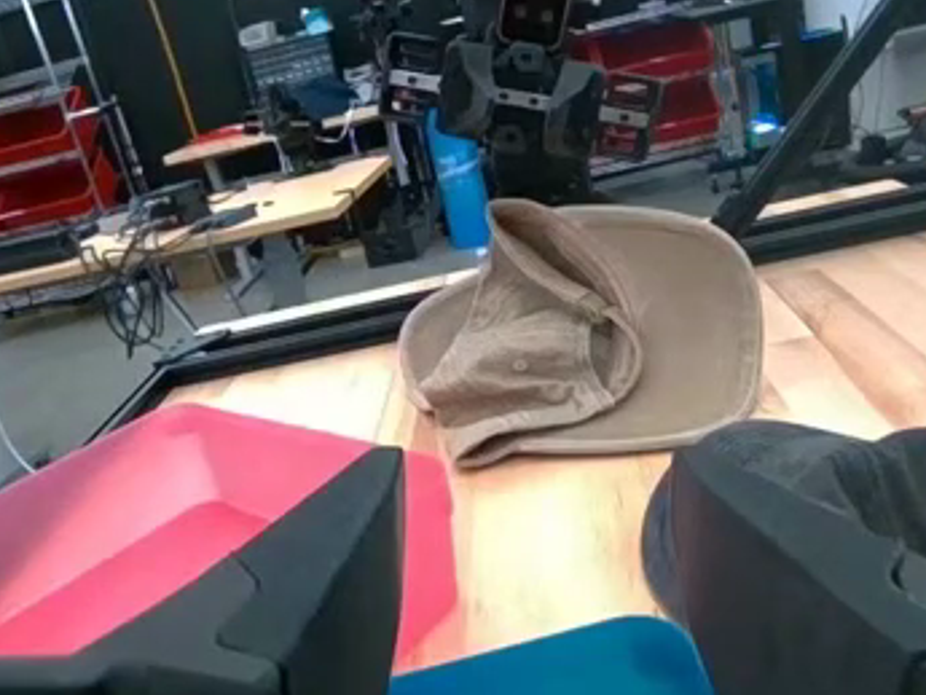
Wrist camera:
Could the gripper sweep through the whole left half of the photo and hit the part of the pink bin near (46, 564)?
Yes.
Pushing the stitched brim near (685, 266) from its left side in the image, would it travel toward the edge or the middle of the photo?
The edge.
